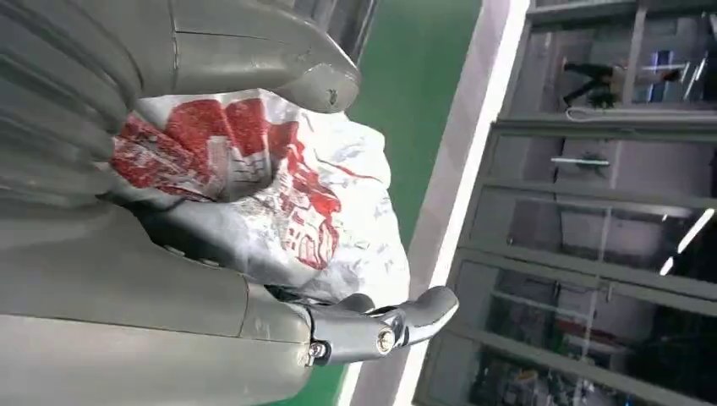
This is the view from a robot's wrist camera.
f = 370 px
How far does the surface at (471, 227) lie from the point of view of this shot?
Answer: 2.71 m
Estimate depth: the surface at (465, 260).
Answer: 2.62 m
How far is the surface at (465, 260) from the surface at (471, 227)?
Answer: 0.27 m
